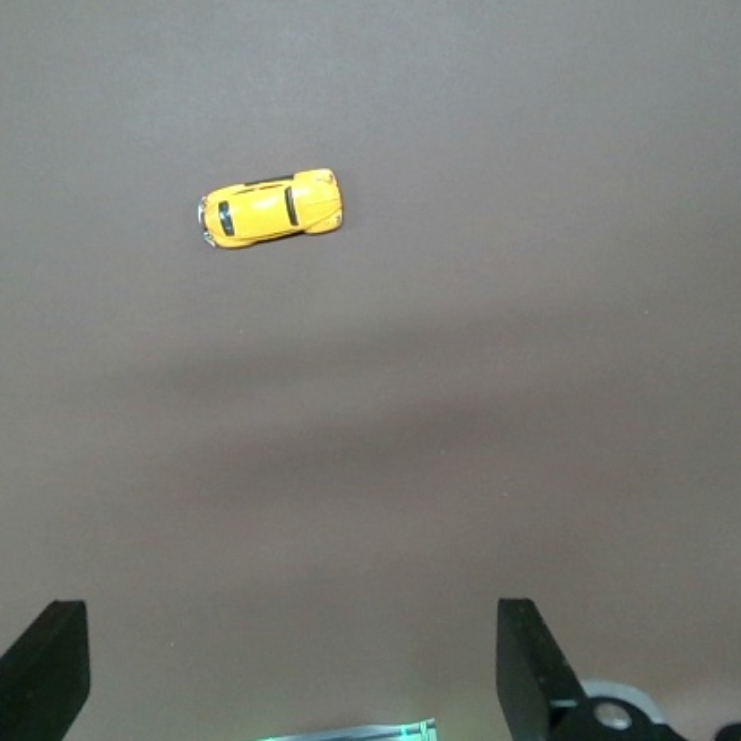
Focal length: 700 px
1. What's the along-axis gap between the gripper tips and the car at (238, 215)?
Around 36.8cm
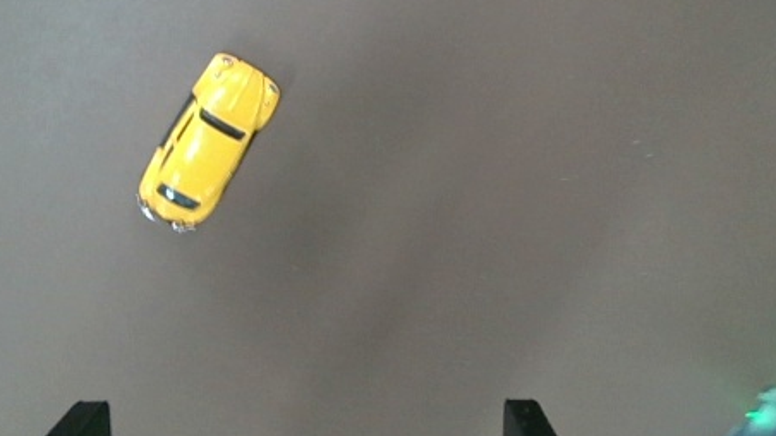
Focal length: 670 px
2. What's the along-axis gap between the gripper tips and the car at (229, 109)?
Around 23.1cm
